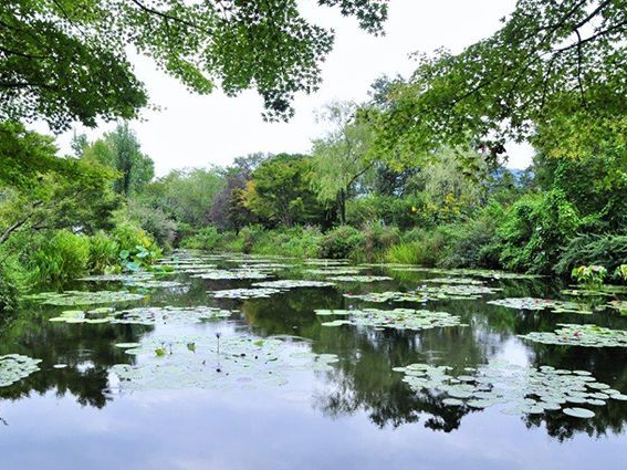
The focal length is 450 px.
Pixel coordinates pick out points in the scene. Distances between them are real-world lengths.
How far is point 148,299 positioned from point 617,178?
6410mm

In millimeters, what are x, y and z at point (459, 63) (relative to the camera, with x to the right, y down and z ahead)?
(1161, -1362, 3553)

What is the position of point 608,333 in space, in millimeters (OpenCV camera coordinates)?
(3057, 1019, 4632)

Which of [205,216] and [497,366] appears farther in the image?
[205,216]

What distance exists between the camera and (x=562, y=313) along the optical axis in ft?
19.7

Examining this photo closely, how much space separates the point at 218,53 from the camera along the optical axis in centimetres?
550

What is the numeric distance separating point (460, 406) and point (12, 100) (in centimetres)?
479

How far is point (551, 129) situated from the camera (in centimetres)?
386

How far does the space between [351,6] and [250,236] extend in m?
25.5

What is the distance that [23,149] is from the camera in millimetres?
3435

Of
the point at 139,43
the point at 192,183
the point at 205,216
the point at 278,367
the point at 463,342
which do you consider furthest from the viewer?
the point at 192,183

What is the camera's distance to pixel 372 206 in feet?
75.7

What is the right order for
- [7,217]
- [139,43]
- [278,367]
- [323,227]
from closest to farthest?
[278,367]
[139,43]
[7,217]
[323,227]

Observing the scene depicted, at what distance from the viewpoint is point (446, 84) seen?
353cm

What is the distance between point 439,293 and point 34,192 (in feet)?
20.1

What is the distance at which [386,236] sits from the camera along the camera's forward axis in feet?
59.7

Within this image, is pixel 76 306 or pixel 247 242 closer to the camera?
pixel 76 306

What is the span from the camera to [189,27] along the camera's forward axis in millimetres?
5748

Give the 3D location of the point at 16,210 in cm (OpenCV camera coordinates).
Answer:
(-552, -45, 827)

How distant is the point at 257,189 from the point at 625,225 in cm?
2146

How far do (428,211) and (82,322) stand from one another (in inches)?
625

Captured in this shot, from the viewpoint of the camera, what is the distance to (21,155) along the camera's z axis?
135 inches

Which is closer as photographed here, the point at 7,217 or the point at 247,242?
the point at 7,217
